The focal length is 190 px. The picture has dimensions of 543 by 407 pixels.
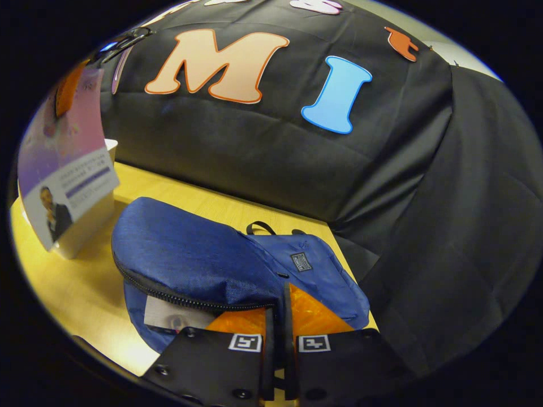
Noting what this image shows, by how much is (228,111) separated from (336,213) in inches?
20.03

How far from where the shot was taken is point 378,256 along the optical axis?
670 mm

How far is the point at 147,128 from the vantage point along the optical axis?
1.343 ft

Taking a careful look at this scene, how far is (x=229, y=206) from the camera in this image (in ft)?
1.694

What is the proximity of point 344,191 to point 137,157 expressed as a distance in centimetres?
70.9

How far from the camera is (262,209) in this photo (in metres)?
0.562

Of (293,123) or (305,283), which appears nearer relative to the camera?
(305,283)

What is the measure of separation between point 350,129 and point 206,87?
1.416 feet

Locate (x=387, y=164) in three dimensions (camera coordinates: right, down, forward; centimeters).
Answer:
(38.9, -15.4, 50.7)

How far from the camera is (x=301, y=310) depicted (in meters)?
0.102

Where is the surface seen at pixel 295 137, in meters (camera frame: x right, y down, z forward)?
(0.064, -0.206, 0.462)

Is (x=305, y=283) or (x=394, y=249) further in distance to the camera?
(x=394, y=249)

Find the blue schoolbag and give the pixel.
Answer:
(214, 263)

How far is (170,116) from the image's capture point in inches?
15.91

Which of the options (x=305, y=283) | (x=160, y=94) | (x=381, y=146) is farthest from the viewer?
(x=381, y=146)

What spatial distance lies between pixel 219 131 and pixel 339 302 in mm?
517

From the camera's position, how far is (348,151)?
48.5 cm

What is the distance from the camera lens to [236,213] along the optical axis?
1.640 ft
